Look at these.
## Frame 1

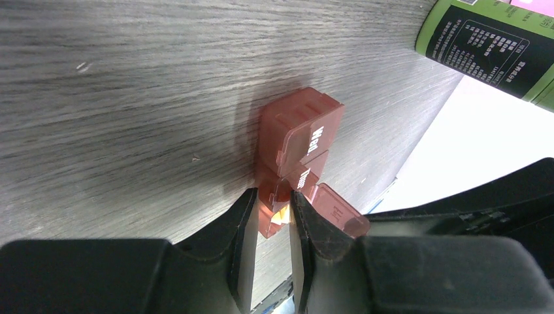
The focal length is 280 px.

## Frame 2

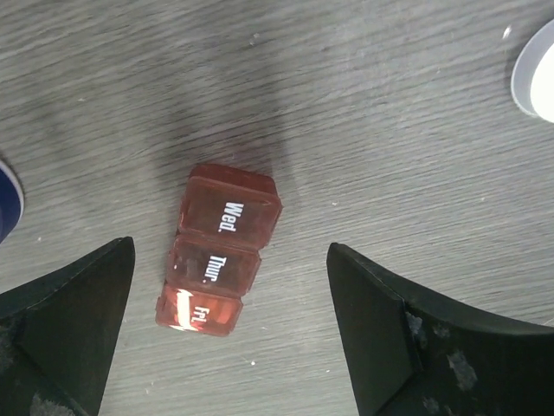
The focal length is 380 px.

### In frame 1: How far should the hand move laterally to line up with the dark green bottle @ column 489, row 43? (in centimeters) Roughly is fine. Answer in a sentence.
Lining my fingers up with the dark green bottle @ column 489, row 43 takes a sideways move of 15 centimetres to the right.

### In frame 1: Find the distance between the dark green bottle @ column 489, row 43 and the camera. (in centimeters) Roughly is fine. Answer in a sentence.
The range from the camera to the dark green bottle @ column 489, row 43 is 19 centimetres.

